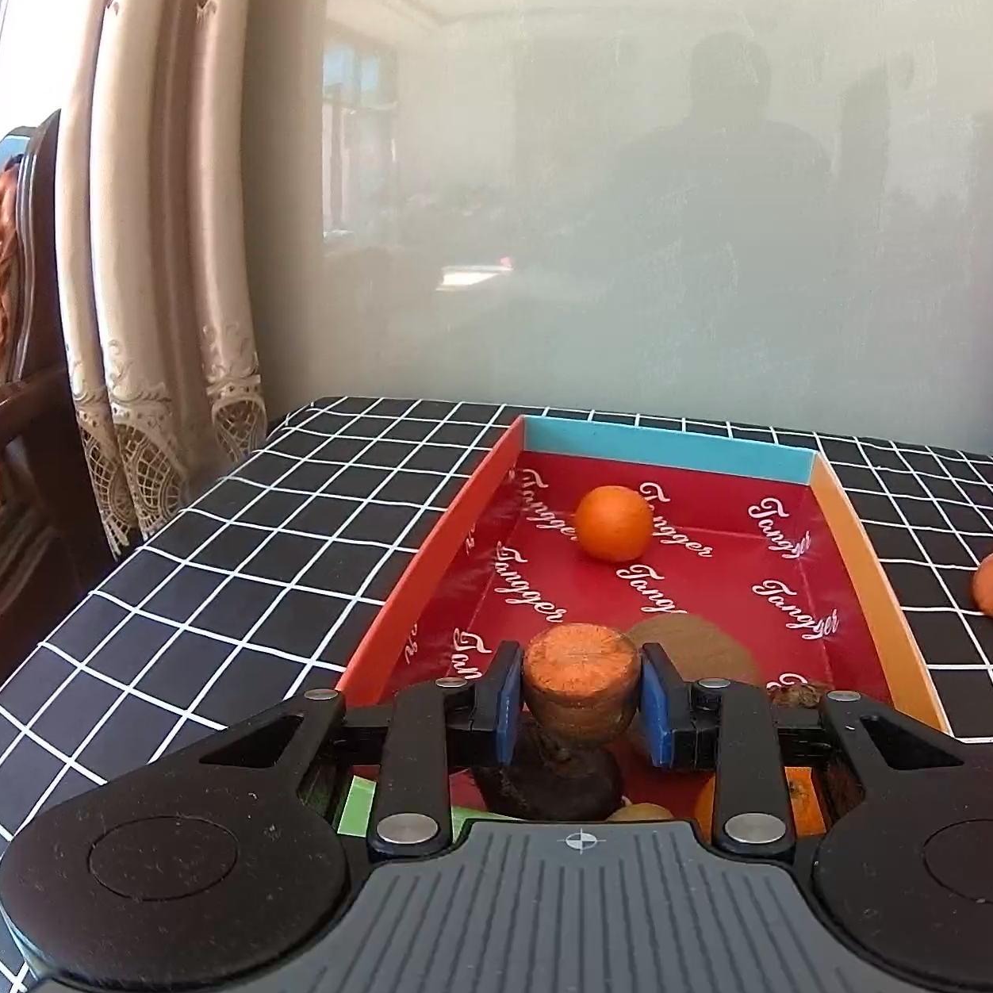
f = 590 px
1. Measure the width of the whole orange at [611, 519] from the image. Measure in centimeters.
It measures about 4.0 centimetres.
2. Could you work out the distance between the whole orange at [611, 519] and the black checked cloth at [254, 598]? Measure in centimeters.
About 18.4 centimetres.
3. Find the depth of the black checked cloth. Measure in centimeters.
26.1 centimetres, roughly.
